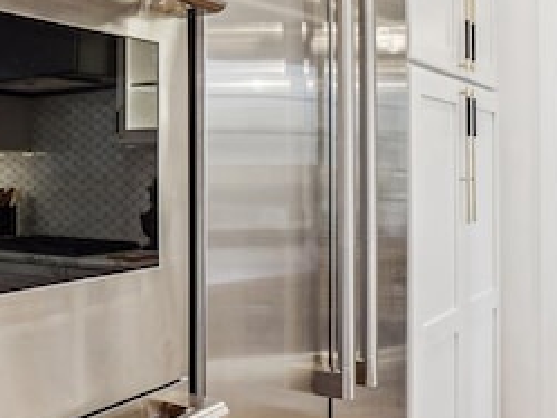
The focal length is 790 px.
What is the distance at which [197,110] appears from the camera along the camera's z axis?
112 centimetres

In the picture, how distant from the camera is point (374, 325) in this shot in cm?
157

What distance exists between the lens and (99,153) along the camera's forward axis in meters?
0.95

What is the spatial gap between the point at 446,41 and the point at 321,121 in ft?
2.91

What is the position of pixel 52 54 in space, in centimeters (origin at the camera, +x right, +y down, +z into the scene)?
(-26, -18, 87)

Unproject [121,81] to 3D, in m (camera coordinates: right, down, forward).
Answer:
(-0.20, -0.16, 0.99)

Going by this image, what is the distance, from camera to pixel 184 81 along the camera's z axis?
110 cm

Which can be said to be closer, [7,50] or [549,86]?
[7,50]

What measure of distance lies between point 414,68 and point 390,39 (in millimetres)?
183

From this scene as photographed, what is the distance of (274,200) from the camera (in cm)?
133

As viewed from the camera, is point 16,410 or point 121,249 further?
point 121,249

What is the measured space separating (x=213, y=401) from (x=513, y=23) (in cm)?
216

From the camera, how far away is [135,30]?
39.1 inches

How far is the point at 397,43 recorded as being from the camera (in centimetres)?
186

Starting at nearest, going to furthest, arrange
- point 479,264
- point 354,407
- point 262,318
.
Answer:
point 262,318 → point 354,407 → point 479,264

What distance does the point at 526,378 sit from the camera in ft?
9.36

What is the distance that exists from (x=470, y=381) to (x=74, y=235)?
6.07 feet

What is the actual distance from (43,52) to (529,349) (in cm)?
236

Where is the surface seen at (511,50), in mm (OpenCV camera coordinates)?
(793, -554, 2836)

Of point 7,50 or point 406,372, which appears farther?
point 406,372

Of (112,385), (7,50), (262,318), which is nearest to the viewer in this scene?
(7,50)

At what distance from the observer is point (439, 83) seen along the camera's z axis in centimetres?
217

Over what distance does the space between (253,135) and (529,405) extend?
6.48ft
